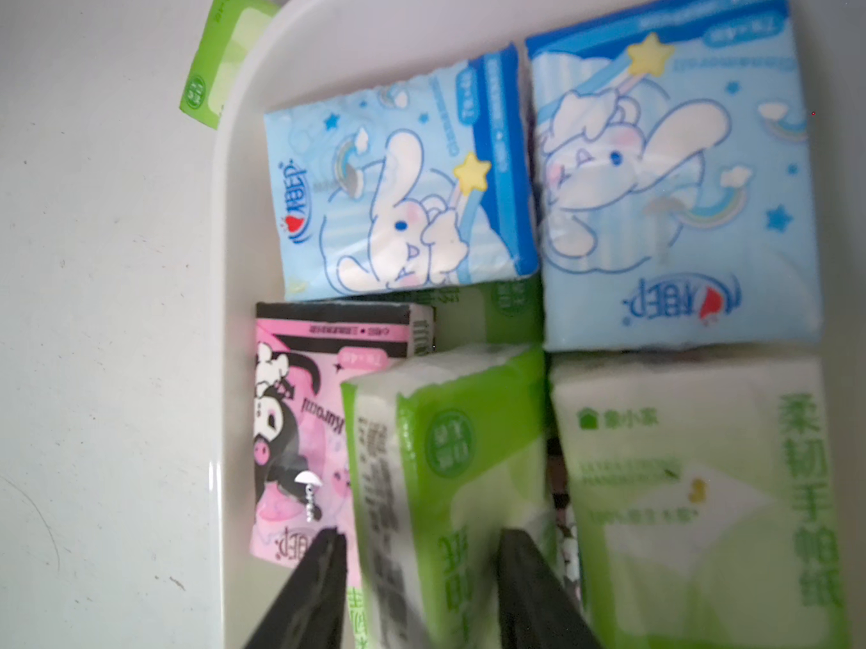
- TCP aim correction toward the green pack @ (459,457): right by 0.008 m / up by 0.030 m
